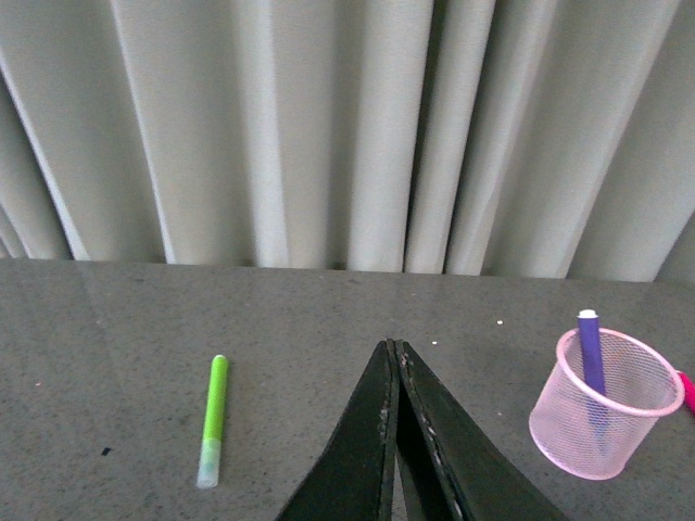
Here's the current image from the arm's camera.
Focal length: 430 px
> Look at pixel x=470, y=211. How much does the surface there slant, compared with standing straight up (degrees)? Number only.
4
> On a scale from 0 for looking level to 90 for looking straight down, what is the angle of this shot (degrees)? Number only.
31
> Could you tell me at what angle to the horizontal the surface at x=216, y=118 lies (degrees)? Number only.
85
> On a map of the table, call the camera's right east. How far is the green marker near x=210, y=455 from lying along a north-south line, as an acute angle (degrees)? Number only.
11
